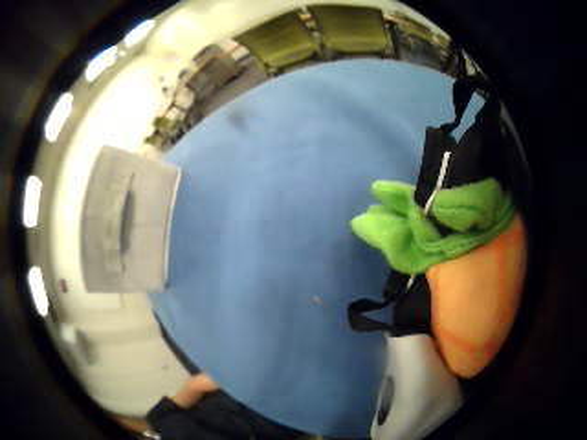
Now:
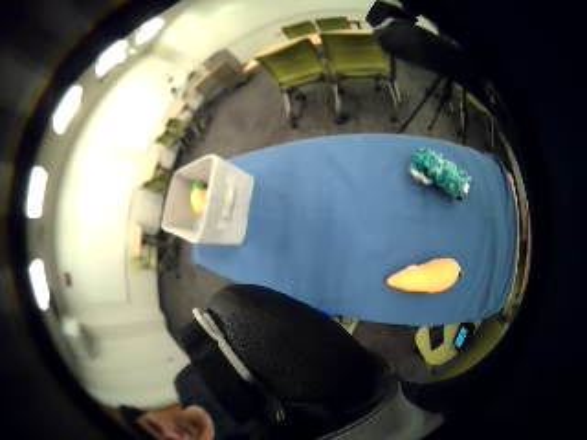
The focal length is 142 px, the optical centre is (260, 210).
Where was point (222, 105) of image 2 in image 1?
[213, 101]
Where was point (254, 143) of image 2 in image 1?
hidden
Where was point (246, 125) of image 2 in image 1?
hidden
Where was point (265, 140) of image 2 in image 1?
hidden
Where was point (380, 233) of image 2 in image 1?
out of view
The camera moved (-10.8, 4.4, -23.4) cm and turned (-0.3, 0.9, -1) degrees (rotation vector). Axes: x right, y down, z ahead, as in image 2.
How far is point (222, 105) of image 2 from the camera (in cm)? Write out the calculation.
Match in image 1: (213, 101)
Lens distortion: too large to triangulate
Depth by eye ≈ 222.7 cm
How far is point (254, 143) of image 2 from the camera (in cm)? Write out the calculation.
Match in image 1: hidden, so can't triangulate
Depth by eye ≈ 151.8 cm
